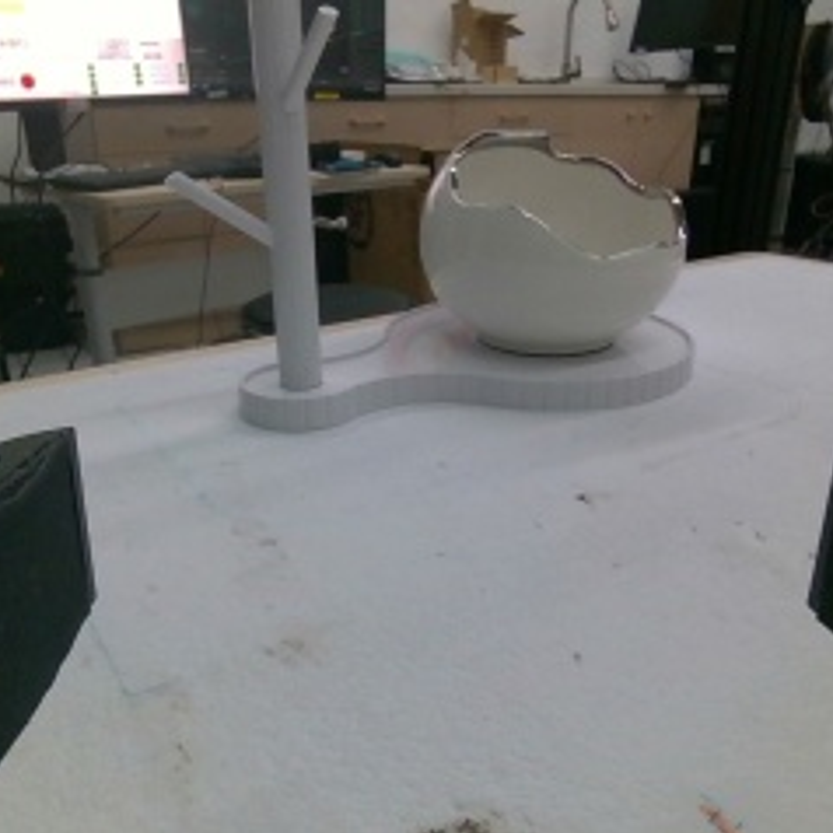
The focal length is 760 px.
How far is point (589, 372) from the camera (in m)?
0.366
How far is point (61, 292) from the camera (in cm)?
249.9
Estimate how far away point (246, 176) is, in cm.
155.9
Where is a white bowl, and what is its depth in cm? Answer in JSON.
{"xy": [551, 239], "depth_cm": 34.2}
